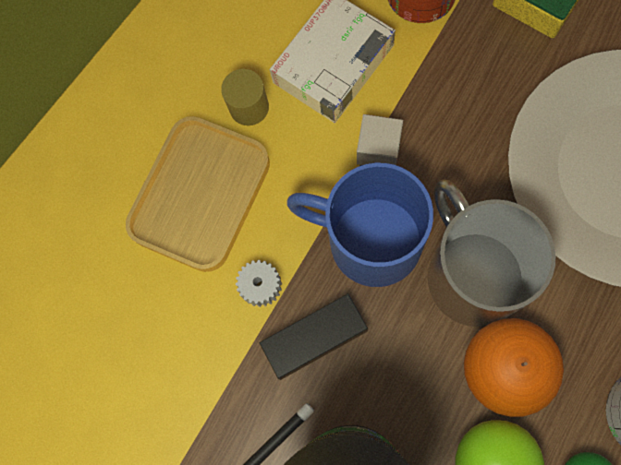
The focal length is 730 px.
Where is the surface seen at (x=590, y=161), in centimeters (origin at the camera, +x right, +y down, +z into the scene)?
(24.8, -6.3, 63.7)

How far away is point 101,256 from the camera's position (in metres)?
0.651

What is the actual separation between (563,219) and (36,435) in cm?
48.3

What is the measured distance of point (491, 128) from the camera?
0.655 m

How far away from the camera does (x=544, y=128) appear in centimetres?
64.0

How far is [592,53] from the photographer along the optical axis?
25.37 inches

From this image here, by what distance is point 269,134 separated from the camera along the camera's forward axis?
2.191 feet

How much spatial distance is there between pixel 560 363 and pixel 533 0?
0.319 metres

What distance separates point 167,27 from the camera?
700 mm

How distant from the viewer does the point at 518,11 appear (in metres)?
0.664

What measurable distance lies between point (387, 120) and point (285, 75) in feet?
0.332

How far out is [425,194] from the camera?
1.794 feet

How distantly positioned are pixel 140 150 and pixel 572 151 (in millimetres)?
390

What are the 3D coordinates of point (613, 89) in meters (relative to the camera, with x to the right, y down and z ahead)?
(0.272, -0.129, 0.646)

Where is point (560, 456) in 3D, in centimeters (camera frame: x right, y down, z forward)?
(20.3, 18.2, 58.6)

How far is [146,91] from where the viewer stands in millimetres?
685

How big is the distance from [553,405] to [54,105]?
51.9cm

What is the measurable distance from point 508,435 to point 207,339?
259mm
